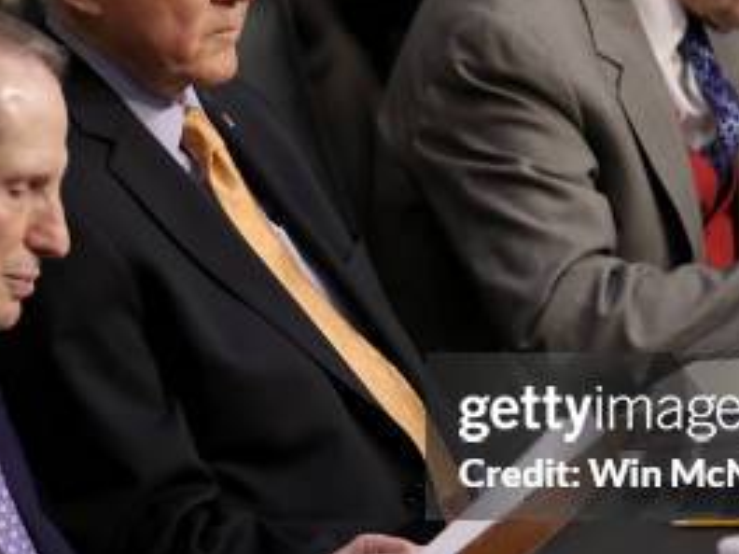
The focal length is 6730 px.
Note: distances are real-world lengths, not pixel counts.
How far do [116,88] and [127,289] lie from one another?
36 centimetres

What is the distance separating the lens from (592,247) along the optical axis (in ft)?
23.5

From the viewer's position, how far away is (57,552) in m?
5.57

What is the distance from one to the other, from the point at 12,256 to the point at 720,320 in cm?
178

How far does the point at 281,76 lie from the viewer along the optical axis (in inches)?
306

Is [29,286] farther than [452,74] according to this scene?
No

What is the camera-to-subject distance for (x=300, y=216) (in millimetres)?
6843

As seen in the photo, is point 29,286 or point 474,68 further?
point 474,68

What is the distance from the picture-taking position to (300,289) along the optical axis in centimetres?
662

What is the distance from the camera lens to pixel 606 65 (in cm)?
738

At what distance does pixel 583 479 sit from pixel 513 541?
0.30 meters

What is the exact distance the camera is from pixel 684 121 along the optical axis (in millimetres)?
7654

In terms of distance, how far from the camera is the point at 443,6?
7454 mm

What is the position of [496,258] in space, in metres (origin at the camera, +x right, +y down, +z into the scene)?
(0.14, -0.02, 7.19)

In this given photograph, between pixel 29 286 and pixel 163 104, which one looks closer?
pixel 29 286

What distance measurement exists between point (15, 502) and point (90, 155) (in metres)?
0.94

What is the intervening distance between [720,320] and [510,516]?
3.66 feet

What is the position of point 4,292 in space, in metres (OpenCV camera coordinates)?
(-0.29, 0.01, 5.36)

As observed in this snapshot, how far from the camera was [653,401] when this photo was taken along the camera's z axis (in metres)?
6.38

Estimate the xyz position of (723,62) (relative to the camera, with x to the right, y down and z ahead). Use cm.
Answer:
(41, -25, 785)

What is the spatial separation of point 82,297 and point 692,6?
1.60 metres
